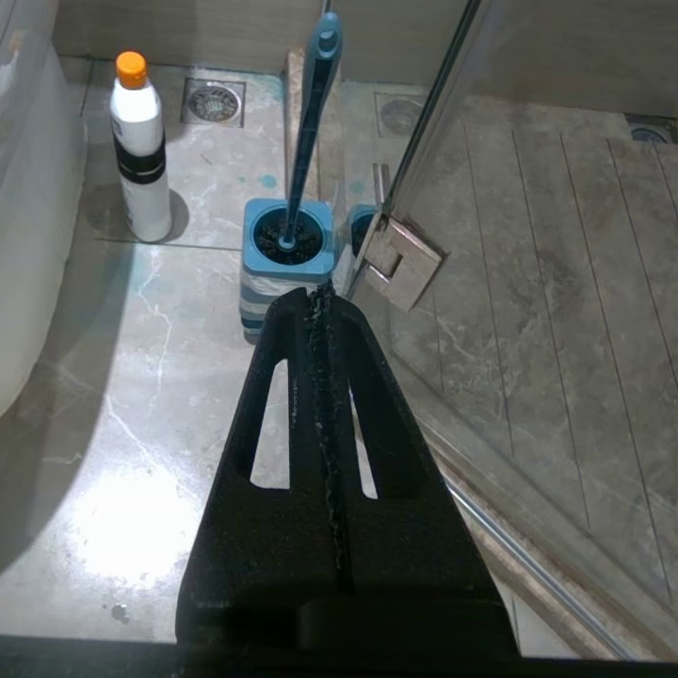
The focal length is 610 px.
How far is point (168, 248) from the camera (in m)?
0.779
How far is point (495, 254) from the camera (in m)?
0.421
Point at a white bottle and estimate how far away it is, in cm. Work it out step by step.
Pixel: (141, 151)
Edge pixels: (115, 149), (165, 144)
Apparent size = √((165 - 115)² + (149 - 144)²) = 50 px
Physical size ≈ 5.3 cm
Distance from the camera = focal length × physical size / apparent size = 610 × 5.3 / 50 = 64.7 cm
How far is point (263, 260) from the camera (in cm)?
60.5
